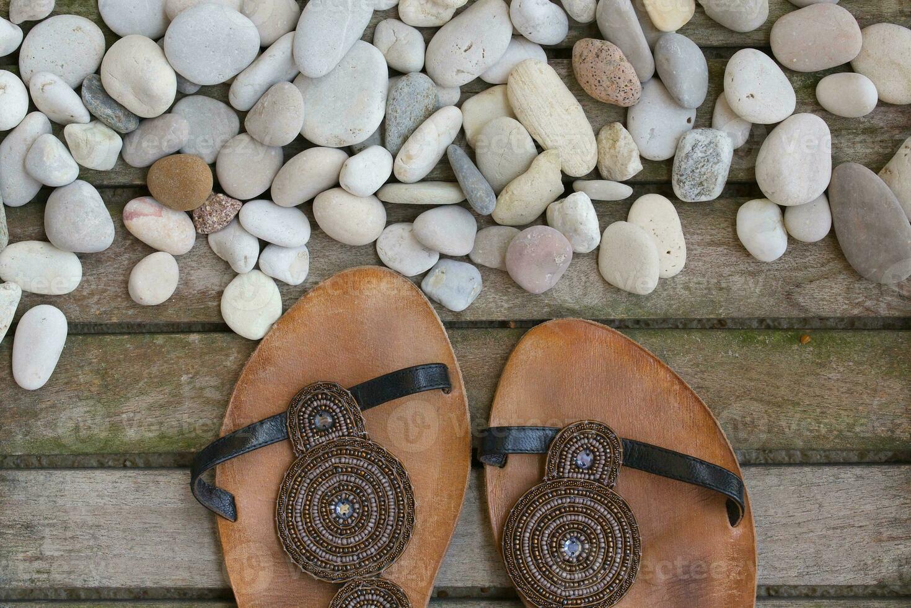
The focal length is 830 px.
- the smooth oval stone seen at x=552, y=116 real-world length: 5 centimeters
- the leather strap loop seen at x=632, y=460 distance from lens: 31 centimeters
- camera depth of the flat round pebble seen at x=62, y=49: 31 centimeters
